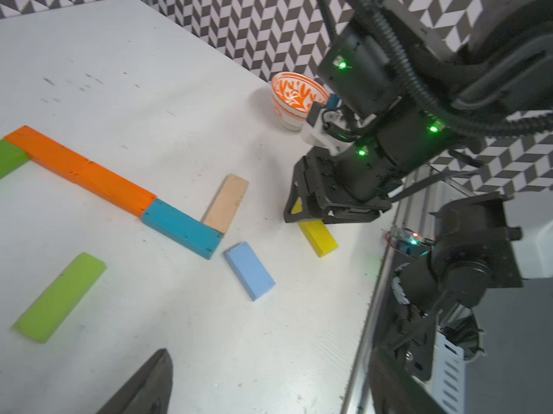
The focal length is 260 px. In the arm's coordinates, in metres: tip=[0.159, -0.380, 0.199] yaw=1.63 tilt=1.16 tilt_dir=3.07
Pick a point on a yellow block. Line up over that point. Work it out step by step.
Yellow block: pixel (316, 232)
Going straight down, the gripper lands at: (204, 399)
Gap right in the image ≈ 0.126 m
Gap up in the image ≈ 0.175 m
Image right, in the arm's axes = (cos(yaw), sin(yaw)) = (cos(1.63), sin(1.63)) = (-0.059, 0.998)
Image up, in the arm's axes = (-sin(yaw), cos(yaw)) = (-0.998, -0.059)
Move = gap right × image right + gap up × image up = 0.126 × (-0.059, 0.998) + 0.175 × (-0.998, -0.059) = (-0.182, 0.115) m
Target = tip + move = (0.159, -0.380) + (-0.182, 0.115) = (-0.023, -0.265) m
Length of the move = √((-0.182)² + 0.115²) = 0.215 m
Already lined up (within 0.02 m)? 0.215 ≥ 0.02, so no
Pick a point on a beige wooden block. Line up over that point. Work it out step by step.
Beige wooden block: pixel (219, 215)
Going straight down, the gripper lands at: (204, 399)
Gap right in the image ≈ -0.004 m
Gap up in the image ≈ 0.176 m
Image right, in the arm's axes = (cos(yaw), sin(yaw)) = (cos(1.63), sin(1.63)) = (-0.059, 0.998)
Image up, in the arm's axes = (-sin(yaw), cos(yaw)) = (-0.998, -0.059)
Move = gap right × image right + gap up × image up = -0.004 × (-0.059, 0.998) + 0.176 × (-0.998, -0.059) = (-0.175, -0.014) m
Target = tip + move = (0.159, -0.380) + (-0.175, -0.014) = (-0.016, -0.394) m
Length of the move = √((-0.175)² + (-0.014)²) = 0.176 m
Already lined up (within 0.02 m)? 0.176 ≥ 0.02, so no
